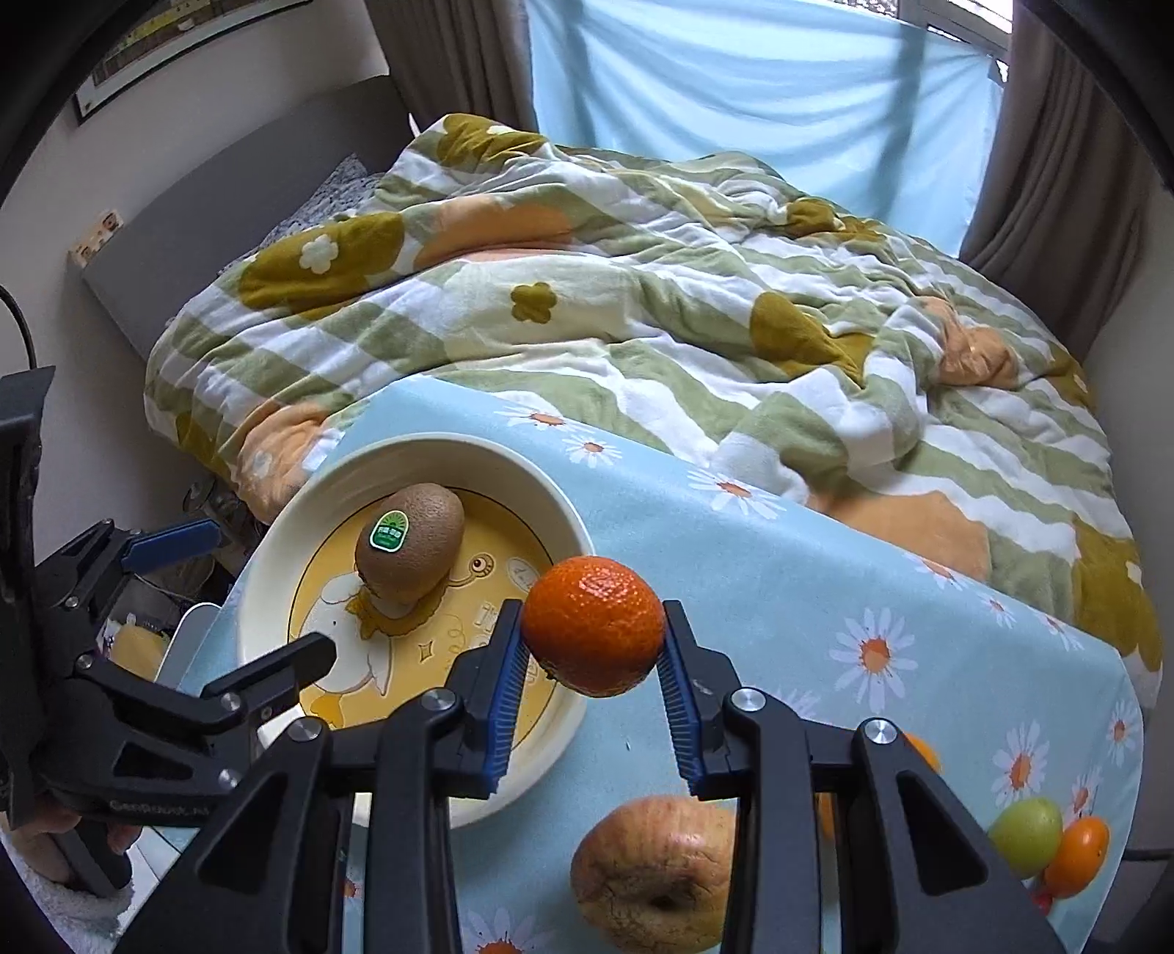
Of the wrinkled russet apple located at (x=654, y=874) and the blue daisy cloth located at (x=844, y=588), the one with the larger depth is the blue daisy cloth.
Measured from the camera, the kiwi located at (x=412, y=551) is 193 mm away.
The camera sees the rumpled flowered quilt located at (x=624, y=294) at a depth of 555 mm.
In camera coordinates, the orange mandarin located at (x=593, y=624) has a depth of 95 mm.
